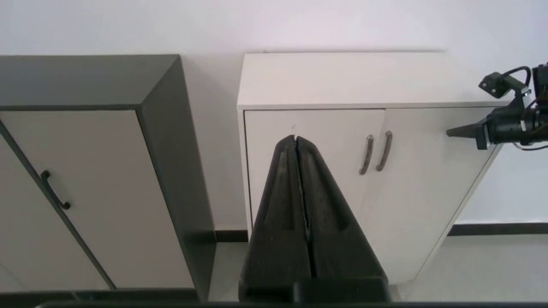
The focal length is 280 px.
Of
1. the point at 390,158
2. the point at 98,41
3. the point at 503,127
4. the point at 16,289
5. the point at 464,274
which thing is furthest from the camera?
the point at 464,274

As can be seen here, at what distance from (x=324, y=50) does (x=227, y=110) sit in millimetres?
302

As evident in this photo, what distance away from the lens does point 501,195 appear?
107.0cm

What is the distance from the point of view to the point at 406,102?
49.1 cm

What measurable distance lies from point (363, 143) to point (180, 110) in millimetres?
437

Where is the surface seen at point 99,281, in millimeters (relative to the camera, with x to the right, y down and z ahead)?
(-494, 362, 846)

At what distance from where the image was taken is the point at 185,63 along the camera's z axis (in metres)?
0.72

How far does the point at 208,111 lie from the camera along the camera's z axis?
810mm

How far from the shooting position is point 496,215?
1149 millimetres

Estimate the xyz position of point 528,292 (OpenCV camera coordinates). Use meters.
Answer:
(0.918, 0.472, 1.009)

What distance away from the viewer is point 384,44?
0.71m

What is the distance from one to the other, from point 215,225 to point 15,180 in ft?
2.10

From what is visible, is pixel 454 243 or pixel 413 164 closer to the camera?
pixel 413 164

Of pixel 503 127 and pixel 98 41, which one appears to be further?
pixel 98 41

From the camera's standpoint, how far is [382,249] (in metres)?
0.75

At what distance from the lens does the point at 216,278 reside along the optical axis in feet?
3.44

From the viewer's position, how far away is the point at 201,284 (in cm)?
91.3

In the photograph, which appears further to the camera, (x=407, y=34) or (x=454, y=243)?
(x=454, y=243)

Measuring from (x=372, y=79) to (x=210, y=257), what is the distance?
2.645 ft

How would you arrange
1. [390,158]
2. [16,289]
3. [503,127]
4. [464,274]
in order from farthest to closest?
[464,274]
[16,289]
[390,158]
[503,127]

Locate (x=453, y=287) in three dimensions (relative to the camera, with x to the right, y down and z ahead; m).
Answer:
(0.669, 0.466, 1.033)

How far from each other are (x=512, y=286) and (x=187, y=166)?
1.22m

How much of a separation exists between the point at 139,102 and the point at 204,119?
33.3 centimetres
